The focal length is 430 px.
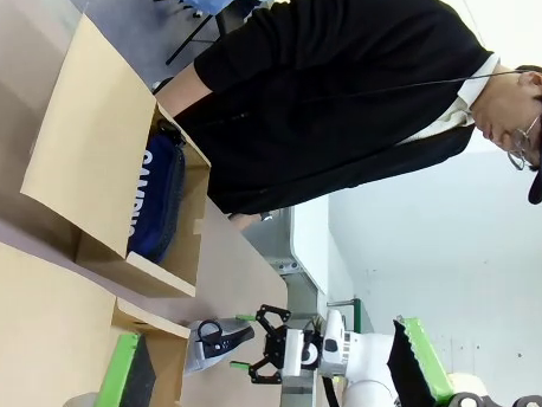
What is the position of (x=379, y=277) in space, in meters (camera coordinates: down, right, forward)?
(0.684, 1.021, 3.906)

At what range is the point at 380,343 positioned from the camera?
29.91 inches

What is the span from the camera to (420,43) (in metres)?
0.685

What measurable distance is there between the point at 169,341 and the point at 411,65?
61.0 cm

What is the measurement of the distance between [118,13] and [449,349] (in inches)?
136.32

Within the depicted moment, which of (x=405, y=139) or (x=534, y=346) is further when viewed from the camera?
(x=534, y=346)

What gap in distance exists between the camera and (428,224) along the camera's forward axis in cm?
331.4

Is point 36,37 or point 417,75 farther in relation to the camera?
point 417,75

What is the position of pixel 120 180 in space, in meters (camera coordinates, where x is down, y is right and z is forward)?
(-0.029, -0.183, 0.501)

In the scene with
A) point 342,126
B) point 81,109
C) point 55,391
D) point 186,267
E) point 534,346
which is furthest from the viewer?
point 534,346

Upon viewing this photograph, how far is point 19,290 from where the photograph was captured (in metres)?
0.334

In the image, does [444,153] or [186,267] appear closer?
[186,267]

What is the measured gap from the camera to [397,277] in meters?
3.844

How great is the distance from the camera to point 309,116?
0.793 metres

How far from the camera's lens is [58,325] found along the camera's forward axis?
1.229 ft

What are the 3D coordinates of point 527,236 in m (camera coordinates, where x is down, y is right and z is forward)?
(0.246, 2.168, 3.181)

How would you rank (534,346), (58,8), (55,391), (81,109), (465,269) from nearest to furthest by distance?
(55,391) < (81,109) < (58,8) < (534,346) < (465,269)

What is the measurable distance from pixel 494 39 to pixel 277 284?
2.814m

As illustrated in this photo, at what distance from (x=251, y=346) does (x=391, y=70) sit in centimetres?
72.6

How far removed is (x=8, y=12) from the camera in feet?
1.414

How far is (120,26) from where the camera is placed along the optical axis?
6.951 feet

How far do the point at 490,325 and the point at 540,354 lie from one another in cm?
52.7

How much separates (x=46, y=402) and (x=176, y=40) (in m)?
2.684
